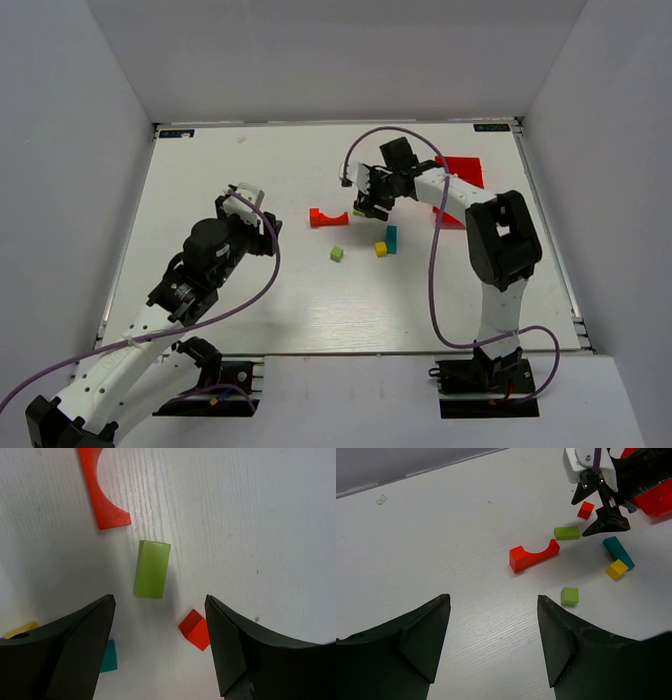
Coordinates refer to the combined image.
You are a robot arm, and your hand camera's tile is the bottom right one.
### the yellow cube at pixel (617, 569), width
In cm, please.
3.4 cm

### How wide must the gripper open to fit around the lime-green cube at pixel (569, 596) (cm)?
3.0 cm

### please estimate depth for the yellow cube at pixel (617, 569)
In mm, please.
382 mm

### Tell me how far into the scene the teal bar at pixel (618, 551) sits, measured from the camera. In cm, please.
40.9 cm

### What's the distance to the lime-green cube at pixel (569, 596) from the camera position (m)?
0.359 m

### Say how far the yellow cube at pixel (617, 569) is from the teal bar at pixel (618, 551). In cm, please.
4.8 cm

